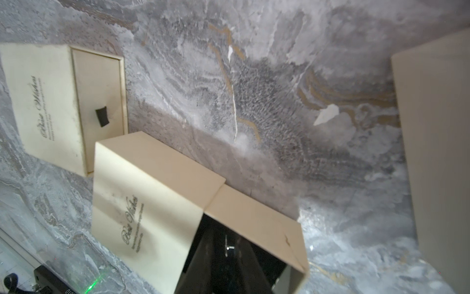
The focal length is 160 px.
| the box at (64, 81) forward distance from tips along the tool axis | 1.7 inches |
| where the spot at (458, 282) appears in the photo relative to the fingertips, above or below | Below |
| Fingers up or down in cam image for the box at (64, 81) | Up |
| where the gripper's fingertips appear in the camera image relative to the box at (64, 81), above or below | Below |
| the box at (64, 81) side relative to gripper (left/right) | Left |
